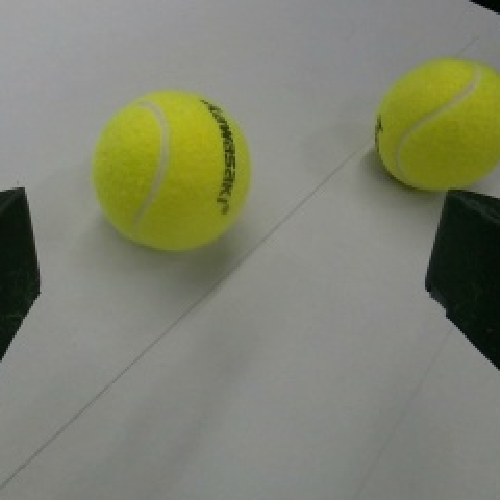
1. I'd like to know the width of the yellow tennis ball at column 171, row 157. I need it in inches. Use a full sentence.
The span of the yellow tennis ball at column 171, row 157 from edge to edge is 2.4 inches.
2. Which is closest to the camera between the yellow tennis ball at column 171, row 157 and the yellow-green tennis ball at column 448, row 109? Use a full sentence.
The nearer to the camera, of the yellow tennis ball at column 171, row 157 and the yellow-green tennis ball at column 448, row 109, is the yellow tennis ball.
